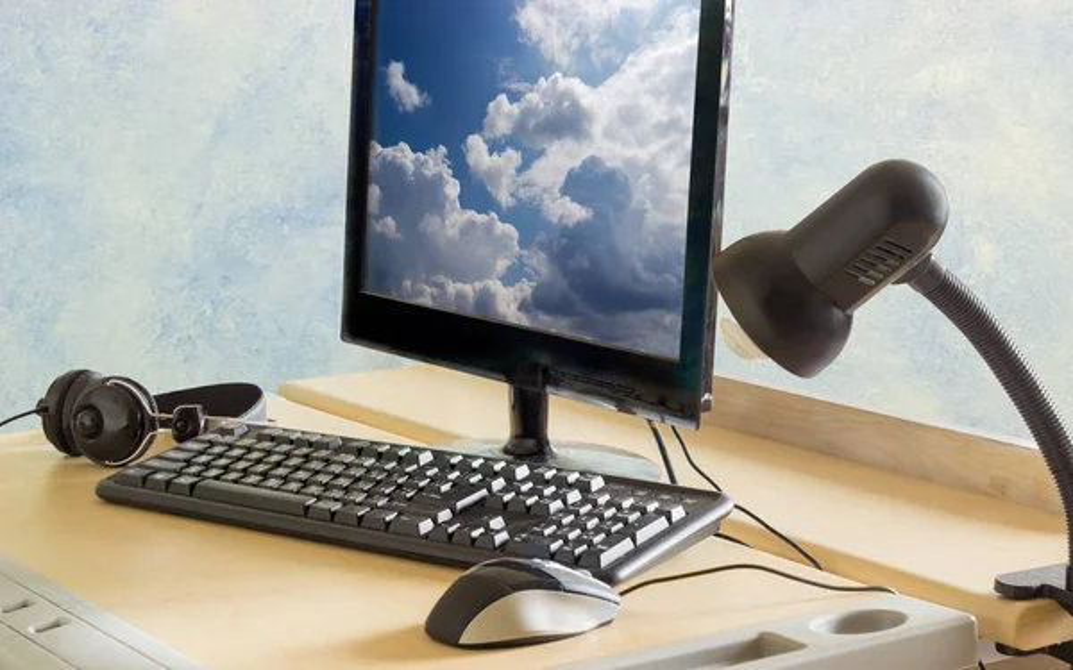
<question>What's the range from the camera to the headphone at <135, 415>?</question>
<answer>Estimated at 174.9 centimetres.</answer>
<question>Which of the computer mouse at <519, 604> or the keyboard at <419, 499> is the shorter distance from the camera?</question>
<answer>The computer mouse is nearer.</answer>
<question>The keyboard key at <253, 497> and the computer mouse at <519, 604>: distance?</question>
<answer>approx 30.9 centimetres</answer>
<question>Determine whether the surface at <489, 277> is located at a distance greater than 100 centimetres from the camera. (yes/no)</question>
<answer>yes</answer>
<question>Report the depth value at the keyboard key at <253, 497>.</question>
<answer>159.2 centimetres or so.</answer>
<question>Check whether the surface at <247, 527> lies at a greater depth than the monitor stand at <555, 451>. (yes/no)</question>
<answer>no</answer>
